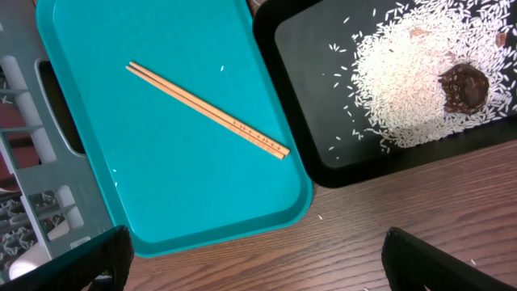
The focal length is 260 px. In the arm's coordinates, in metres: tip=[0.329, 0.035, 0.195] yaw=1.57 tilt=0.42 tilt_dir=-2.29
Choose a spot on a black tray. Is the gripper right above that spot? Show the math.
Black tray: pixel (318, 120)
Going straight down, the gripper lands at: (316, 149)
Error right in the image ≈ 0.001 m
Error up in the image ≈ 0.030 m
Image right, in the arm's axes = (cos(yaw), sin(yaw)) = (cos(1.57), sin(1.57)) = (0.001, 1.000)
Image up, in the arm's axes = (-sin(yaw), cos(yaw)) = (-1.000, 0.001)
Move = error right × image right + error up × image up = 0.001 × (0.001, 1.000) + 0.030 × (-1.000, 0.001) = (-0.030, 0.001) m
Target = tip + move = (0.329, 0.035) + (-0.030, 0.001) = (0.299, 0.036) m
Length of the move = √((-0.030)² + 0.001²) = 0.030 m
Lined up (within 0.02 m)? 0.030 ≥ 0.02, so no
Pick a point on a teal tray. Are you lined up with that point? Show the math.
Teal tray: pixel (199, 191)
Going straight down, the gripper lands at: (316, 149)
Error right in the image ≈ -0.147 m
Error up in the image ≈ -0.065 m
Image right, in the arm's axes = (cos(yaw), sin(yaw)) = (cos(1.57), sin(1.57)) = (0.001, 1.000)
Image up, in the arm's axes = (-sin(yaw), cos(yaw)) = (-1.000, 0.001)
Move = error right × image right + error up × image up = -0.147 × (0.001, 1.000) + (-0.065) × (-1.000, 0.001) = (0.065, -0.147) m
Target = tip + move = (0.329, 0.035) + (0.065, -0.147) = (0.394, -0.112) m
Length of the move = √(0.065² + (-0.147)²) = 0.161 m
Lined up (within 0.02 m)? 0.161 ≥ 0.02, so no
